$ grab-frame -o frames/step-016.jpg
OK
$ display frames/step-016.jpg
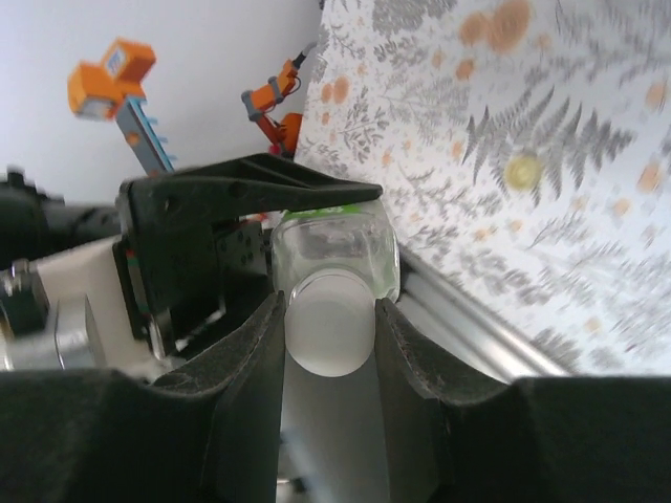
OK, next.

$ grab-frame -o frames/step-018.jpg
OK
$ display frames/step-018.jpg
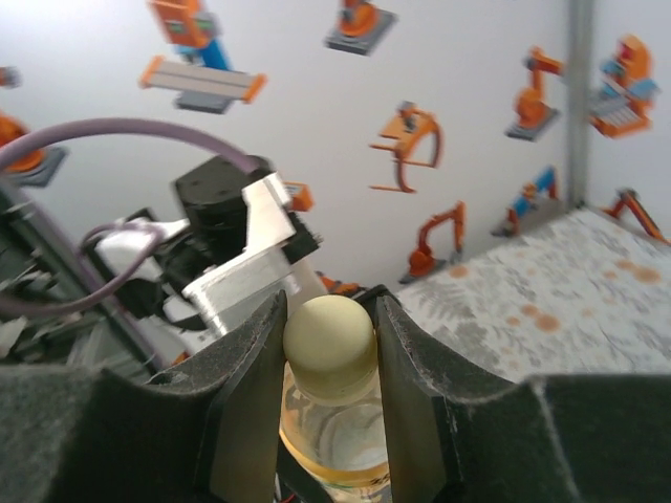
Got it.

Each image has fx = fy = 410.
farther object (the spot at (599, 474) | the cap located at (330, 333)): The cap located at (330, 333)
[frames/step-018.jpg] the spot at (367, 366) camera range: 5.1 in
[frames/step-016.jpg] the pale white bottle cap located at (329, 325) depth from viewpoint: 5.5 in
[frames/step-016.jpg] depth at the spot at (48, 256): 8.3 in
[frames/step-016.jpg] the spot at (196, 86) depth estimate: 26.5 in
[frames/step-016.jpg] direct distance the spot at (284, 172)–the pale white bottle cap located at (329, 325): 4.7 in
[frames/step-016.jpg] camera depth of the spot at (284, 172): 9.2 in
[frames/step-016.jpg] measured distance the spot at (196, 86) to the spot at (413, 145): 15.6 in
